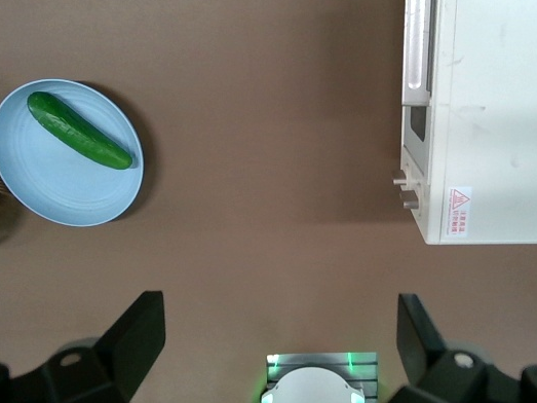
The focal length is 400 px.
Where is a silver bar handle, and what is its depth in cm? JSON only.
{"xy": [420, 38], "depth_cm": 36.1}
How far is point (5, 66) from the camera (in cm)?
56.5
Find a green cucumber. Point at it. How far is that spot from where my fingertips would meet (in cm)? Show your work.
Where the fingertips would meet: at (288, 294), depth ≈ 15.5 cm
Green cucumber: at (81, 130), depth ≈ 55.6 cm
Forward = object depth − fingertip depth = 55.6 − 15.5 = 40.1 cm
Right of the fingertips ≈ -31.9 cm
Down from the fingertips ≈ -9.3 cm
Total distance = √(forward² + right² + down²) = √(40.1² + (-31.9)² + (-9.3)²) = 52.1 cm
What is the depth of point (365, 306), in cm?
67.1
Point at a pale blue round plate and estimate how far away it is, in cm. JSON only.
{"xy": [41, 188], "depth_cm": 60.8}
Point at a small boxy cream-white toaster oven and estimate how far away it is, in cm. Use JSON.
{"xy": [534, 76], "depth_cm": 35.2}
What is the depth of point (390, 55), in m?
0.547
